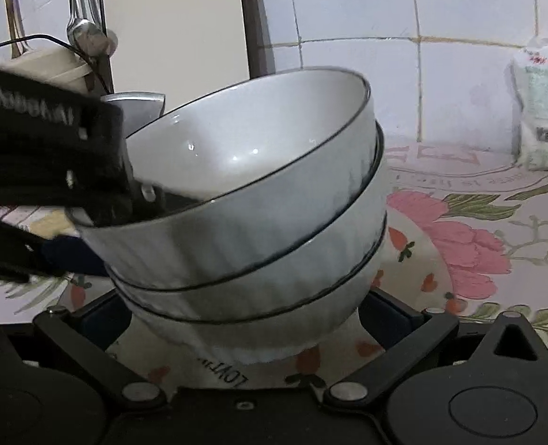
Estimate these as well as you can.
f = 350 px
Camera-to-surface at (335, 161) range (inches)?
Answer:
Approximately 3.1 inches
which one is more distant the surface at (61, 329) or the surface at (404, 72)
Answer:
The surface at (404, 72)
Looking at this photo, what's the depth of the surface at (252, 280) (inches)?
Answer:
Approximately 3.3 inches
